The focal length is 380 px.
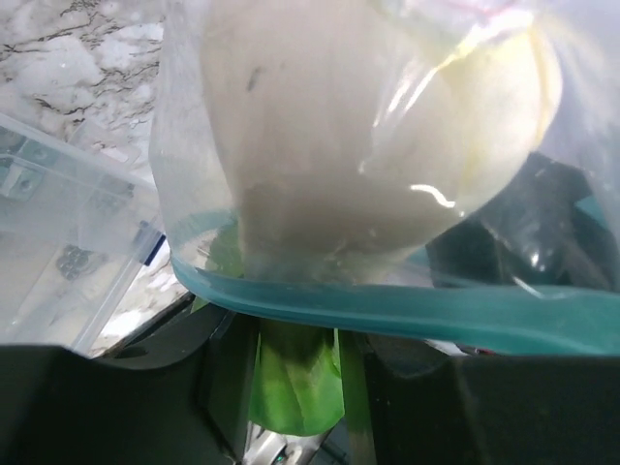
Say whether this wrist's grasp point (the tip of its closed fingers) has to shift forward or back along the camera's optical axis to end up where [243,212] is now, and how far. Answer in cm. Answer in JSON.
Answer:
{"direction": "back", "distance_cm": 5.4}

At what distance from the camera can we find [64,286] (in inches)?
10.82

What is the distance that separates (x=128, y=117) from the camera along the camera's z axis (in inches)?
9.87

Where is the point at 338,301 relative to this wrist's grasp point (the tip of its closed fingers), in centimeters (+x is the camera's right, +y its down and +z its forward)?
(1.2, -0.4, -6.0)

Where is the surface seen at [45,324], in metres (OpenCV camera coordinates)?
(-0.199, 0.064, 0.278)

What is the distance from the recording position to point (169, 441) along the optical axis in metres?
0.058

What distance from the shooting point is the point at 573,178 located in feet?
0.330

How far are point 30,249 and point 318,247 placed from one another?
8.96 inches

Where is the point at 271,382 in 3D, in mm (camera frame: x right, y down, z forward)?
(-13, 45, 116)

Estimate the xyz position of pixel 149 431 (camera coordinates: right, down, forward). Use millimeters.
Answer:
(-23, 27, 52)

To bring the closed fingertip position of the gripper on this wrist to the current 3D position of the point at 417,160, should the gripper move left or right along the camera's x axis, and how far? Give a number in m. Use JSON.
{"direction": "right", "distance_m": 0.030}

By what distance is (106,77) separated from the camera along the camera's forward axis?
22.4 cm

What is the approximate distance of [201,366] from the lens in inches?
2.50

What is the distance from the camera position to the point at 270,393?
0.385 feet

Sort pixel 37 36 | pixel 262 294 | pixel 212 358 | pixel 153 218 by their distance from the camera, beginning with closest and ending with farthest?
pixel 212 358 < pixel 262 294 < pixel 37 36 < pixel 153 218

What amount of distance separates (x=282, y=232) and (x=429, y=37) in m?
0.055

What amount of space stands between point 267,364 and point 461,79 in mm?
93

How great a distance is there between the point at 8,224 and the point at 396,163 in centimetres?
23.4

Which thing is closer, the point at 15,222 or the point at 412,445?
the point at 412,445

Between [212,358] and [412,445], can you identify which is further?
[212,358]

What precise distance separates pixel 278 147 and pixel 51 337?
30.1 centimetres

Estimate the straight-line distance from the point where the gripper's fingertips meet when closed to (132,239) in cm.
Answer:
21.5

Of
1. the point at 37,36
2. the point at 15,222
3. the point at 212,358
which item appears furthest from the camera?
the point at 15,222

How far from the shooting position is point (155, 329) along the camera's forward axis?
0.413 metres

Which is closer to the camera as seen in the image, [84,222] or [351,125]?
[351,125]

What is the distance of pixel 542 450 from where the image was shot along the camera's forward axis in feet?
0.093

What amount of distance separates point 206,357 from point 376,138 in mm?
58
